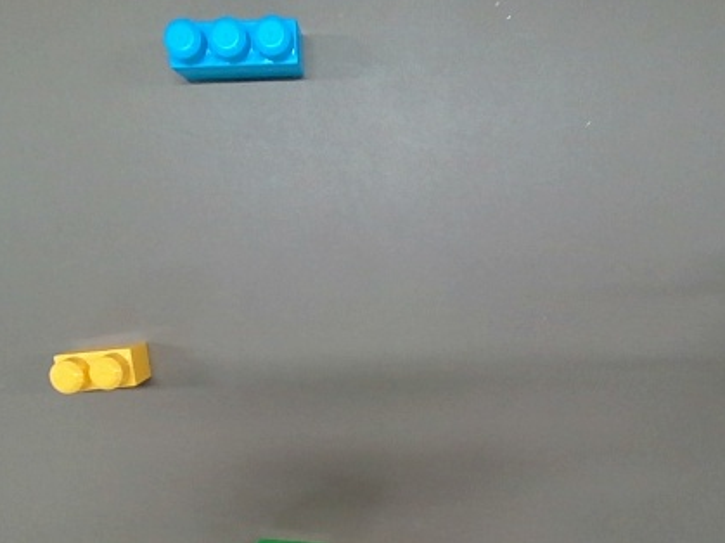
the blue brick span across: 0.04 metres
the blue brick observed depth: 0.48 metres
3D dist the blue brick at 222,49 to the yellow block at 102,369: 0.25 metres
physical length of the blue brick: 0.09 metres
